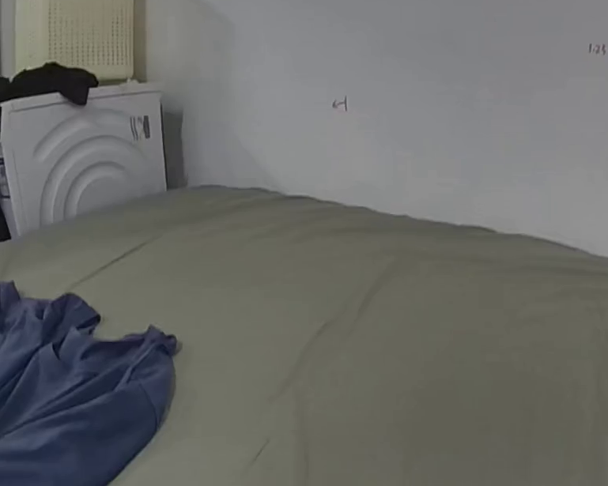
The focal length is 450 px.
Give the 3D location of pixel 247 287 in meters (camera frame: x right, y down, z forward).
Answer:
(-0.083, 0.063, 0.646)

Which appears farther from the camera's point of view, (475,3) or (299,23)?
(299,23)

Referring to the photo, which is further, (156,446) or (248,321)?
(248,321)

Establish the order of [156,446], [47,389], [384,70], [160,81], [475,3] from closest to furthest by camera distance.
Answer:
[156,446]
[47,389]
[475,3]
[384,70]
[160,81]

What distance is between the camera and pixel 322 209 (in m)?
1.104

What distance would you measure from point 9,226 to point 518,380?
1.240m

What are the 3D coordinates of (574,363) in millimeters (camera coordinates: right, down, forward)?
(312, 126, 441)

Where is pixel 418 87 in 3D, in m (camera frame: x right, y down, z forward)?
(0.284, -0.408, 1.099)

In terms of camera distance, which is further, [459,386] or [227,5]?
[227,5]

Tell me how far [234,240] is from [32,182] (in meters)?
0.661

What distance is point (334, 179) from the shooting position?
1297mm

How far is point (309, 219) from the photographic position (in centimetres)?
100.2

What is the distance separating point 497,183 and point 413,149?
23.6 centimetres

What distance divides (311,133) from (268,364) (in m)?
0.964

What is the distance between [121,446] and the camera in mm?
323

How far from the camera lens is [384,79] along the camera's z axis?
3.754 feet

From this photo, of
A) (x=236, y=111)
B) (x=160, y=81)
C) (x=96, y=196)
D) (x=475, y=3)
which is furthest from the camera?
(x=160, y=81)

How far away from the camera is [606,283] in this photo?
68.1 cm

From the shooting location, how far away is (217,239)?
86.6cm

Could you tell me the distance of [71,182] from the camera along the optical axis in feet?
3.892

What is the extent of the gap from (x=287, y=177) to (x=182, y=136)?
48.9 cm

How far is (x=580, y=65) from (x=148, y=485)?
1.115 meters

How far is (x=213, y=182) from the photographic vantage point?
157.4 cm
